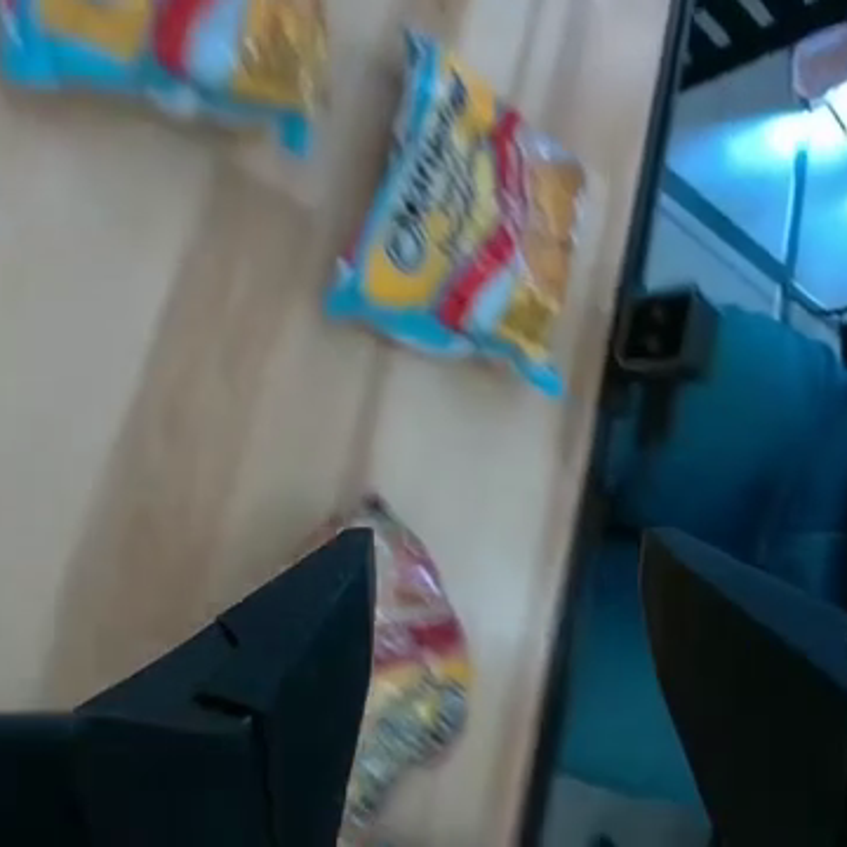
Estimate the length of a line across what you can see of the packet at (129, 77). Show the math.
True span ≈ 10.5 cm
Endpoints: (3, 77), (325, 77)
Apparent span = 325 − 3 = 322 px
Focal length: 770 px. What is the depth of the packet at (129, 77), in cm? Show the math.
Depth = focal length × true span ÷ apparent span = 770 × 10.5 ÷ 322 = 25.1 cm
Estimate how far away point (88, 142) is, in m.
0.267
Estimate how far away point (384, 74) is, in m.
0.349
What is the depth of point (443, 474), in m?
0.359
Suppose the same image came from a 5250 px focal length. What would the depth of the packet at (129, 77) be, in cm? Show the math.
Depth = focal length × true span ÷ apparent span = 5250 × 10.5 ÷ 322 = 171.2 cm
